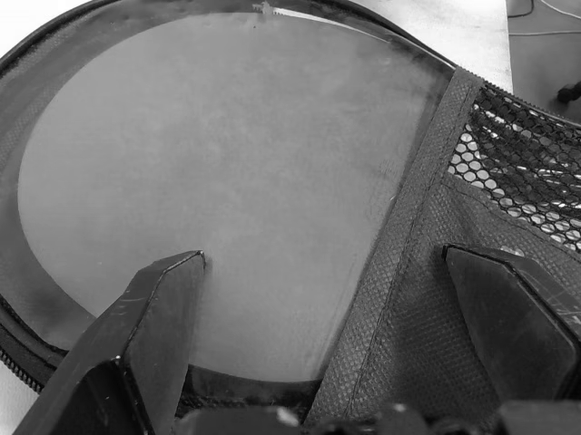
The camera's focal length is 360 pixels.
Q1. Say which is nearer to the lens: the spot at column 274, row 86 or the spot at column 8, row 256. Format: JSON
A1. {"estimate": "spot at column 8, row 256"}

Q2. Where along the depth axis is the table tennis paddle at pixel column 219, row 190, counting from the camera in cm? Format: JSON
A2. {"estimate_cm": 11.7}

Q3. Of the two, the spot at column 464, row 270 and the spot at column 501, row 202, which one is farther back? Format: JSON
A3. {"estimate": "spot at column 501, row 202"}

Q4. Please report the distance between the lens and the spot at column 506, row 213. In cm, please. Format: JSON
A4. {"estimate_cm": 11.0}

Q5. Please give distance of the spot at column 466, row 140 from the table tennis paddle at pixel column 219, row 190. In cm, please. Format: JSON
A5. {"estimate_cm": 8.6}

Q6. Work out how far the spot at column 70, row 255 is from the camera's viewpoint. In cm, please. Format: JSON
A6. {"estimate_cm": 10.5}

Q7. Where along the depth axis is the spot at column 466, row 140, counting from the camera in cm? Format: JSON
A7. {"estimate_cm": 12.3}

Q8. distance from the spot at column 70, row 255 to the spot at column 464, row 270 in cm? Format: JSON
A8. {"estimate_cm": 11.1}

